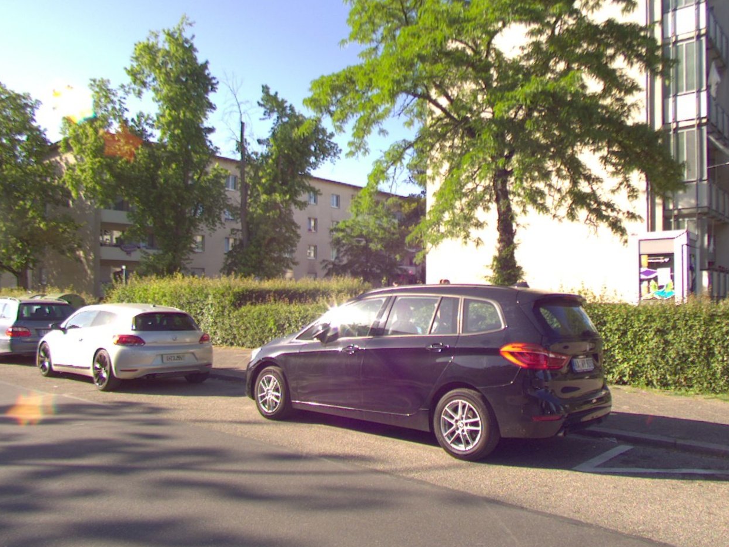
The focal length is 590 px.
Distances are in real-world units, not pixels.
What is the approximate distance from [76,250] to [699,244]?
3971 cm

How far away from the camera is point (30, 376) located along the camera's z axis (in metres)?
11.4

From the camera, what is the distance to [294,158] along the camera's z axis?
35689 mm

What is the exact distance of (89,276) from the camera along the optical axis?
4432 centimetres

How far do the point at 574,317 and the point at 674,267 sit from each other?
5.46 meters

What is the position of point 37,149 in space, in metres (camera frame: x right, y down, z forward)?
(-22.27, -8.25, 40.90)

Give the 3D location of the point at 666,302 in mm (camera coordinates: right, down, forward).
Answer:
(4790, 440, 9141)

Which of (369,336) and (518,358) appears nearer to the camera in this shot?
(518,358)

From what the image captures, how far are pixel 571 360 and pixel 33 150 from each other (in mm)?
45558

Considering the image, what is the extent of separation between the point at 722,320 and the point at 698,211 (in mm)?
10807

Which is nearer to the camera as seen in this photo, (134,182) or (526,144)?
(526,144)

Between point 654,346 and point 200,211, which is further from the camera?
point 200,211

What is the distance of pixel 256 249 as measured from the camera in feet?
123

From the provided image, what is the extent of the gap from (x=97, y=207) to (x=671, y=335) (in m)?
35.1

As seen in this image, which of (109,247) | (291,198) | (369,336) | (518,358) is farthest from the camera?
(109,247)

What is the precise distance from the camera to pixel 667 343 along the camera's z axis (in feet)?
28.2

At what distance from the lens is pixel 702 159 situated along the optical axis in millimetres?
17312

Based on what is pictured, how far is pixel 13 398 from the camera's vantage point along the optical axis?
8.76 meters

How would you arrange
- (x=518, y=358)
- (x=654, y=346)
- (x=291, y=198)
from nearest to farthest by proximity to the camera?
(x=518, y=358), (x=654, y=346), (x=291, y=198)

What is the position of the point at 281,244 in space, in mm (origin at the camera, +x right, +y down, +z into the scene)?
(-5373, -1845, 38340)

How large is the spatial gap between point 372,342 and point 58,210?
162ft

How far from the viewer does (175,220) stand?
128 feet

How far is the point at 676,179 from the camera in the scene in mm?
14122
